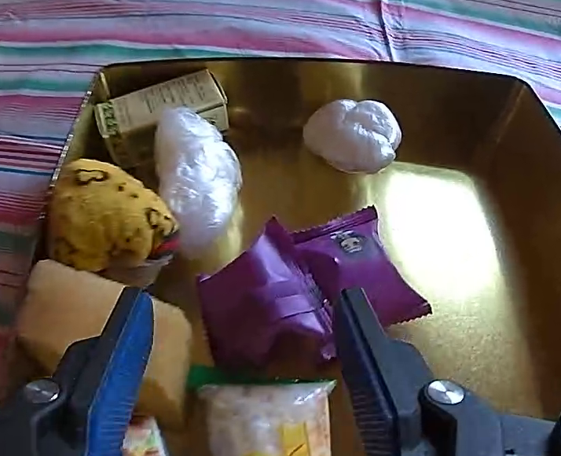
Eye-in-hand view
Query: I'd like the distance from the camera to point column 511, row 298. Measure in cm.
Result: around 24.7 centimeters
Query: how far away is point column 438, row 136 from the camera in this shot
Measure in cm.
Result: around 31.1 centimeters
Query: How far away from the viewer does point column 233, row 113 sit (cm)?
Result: around 29.5 centimeters
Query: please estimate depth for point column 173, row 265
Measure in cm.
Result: around 23.9 centimeters
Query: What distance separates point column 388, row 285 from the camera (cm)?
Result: around 20.3 centimeters
